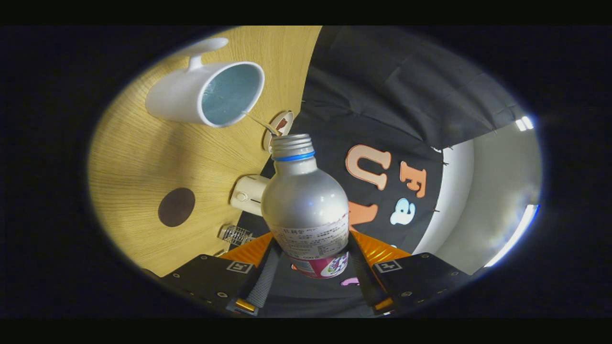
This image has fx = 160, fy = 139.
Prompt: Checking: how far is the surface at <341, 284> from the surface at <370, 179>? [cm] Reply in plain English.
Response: Looks like 79.1 centimeters.

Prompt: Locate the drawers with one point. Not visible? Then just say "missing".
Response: missing

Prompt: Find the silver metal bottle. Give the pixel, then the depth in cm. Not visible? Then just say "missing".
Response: <306, 205>, 9.1 centimeters

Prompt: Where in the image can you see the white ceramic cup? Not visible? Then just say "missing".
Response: <191, 98>

